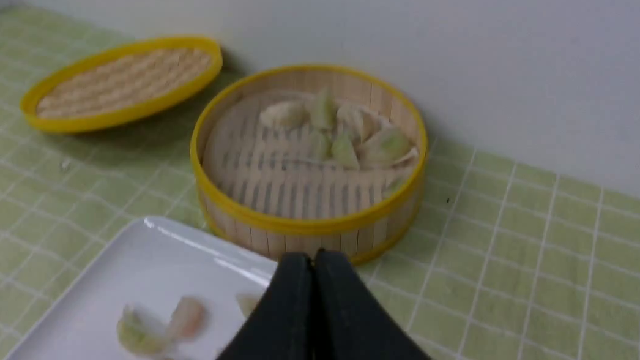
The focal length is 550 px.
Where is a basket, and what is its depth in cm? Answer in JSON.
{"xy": [125, 83], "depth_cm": 78.9}
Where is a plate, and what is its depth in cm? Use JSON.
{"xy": [163, 262], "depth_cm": 56.4}
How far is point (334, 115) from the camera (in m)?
0.68
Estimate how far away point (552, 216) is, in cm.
60.1
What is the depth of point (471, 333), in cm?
50.2
